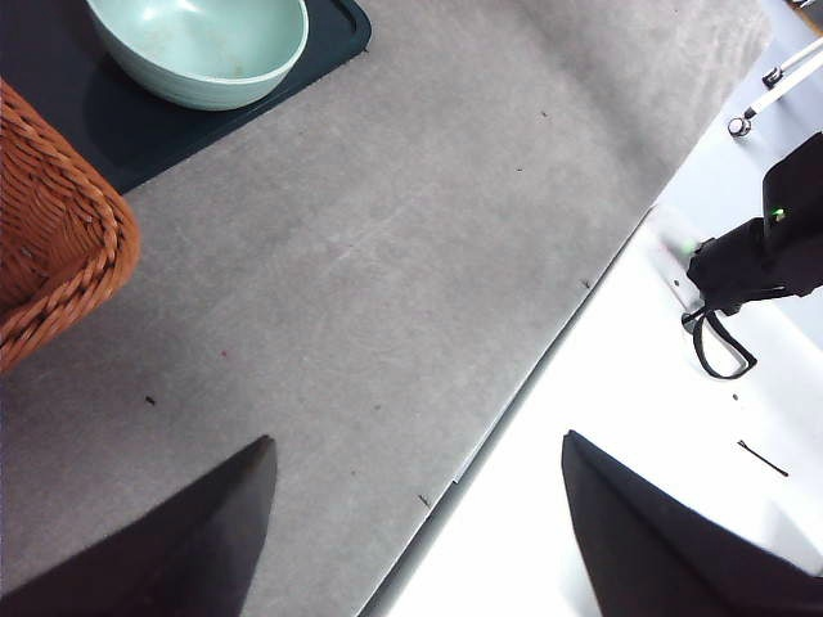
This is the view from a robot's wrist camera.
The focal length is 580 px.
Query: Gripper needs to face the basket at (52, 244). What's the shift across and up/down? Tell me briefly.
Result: That's 17.6 centimetres left and 0.2 centimetres up.
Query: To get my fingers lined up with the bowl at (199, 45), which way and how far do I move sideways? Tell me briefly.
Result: Approximately 14.4 centimetres left.
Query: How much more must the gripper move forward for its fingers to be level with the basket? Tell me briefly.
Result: The basket is 16.6 centimetres ahead.
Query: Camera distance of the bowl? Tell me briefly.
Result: 37.9 centimetres or so.
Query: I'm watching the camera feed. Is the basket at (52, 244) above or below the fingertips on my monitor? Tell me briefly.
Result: The basket at (52, 244) appears above the fingertips in the picture.
